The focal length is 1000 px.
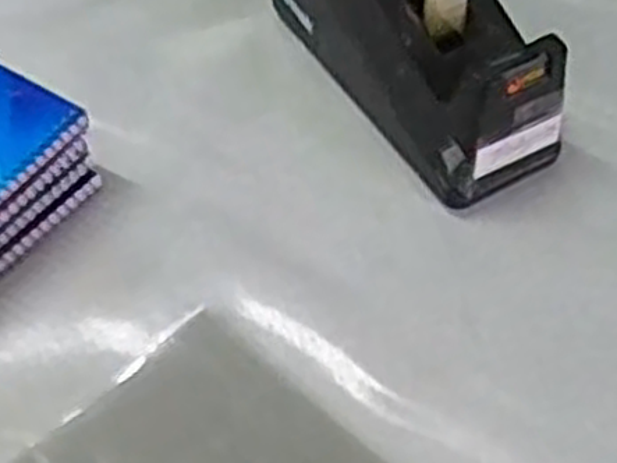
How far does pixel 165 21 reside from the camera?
25.61 inches

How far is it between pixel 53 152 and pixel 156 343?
11.2cm

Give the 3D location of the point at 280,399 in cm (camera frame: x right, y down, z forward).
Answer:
(-1.3, 8.1, 48.1)

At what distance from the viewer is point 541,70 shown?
50.7cm

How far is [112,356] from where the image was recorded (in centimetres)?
49.7

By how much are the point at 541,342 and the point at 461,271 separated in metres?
0.06

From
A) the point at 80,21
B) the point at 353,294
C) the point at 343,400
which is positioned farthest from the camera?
the point at 80,21

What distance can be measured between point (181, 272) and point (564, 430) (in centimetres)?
20.8

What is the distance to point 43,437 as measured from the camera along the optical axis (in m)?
0.47

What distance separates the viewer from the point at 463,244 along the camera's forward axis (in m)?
0.55

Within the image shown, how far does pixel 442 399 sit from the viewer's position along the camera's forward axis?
0.49 metres

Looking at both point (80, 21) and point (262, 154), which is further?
point (80, 21)

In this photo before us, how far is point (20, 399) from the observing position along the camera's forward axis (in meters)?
0.48

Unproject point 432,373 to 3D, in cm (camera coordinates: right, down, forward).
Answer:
(6.2, 7.0, 49.7)

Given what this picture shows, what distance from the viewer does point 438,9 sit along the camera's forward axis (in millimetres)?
529

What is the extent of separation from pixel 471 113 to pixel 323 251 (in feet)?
0.35

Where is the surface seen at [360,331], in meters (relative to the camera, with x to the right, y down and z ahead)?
(0.026, 0.051, 0.511)

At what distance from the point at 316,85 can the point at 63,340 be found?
0.725ft

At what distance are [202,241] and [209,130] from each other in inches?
3.29

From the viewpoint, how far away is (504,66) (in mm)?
514

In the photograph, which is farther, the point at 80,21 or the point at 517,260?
the point at 80,21

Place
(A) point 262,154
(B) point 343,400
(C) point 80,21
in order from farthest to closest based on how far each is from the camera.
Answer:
1. (C) point 80,21
2. (A) point 262,154
3. (B) point 343,400
